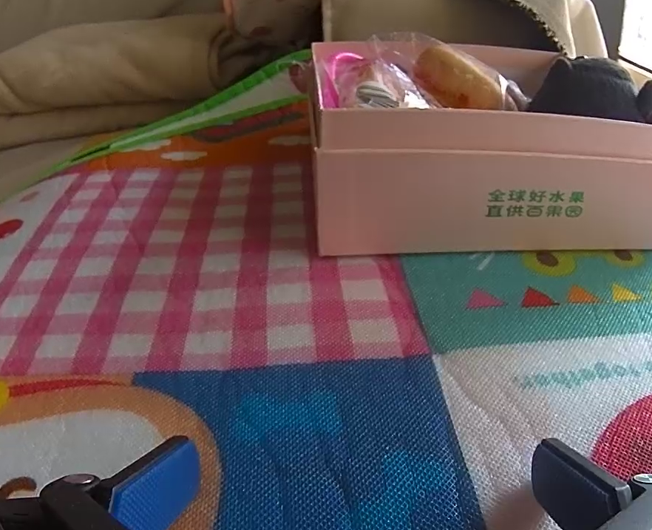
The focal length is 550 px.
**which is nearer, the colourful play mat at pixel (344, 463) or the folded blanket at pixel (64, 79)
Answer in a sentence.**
Pretty sure it's the colourful play mat.

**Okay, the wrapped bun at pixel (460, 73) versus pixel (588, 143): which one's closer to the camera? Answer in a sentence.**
The closer one is pixel (588, 143).

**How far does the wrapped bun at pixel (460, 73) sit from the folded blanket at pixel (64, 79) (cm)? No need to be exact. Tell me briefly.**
Somewhere around 53 cm.

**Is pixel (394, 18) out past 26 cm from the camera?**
yes

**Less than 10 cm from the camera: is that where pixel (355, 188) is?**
no

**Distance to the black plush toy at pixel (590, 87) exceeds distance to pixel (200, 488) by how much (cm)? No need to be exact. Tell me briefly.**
11 cm.

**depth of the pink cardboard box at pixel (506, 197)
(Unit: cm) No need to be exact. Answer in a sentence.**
It's roughly 24 cm from the lens.

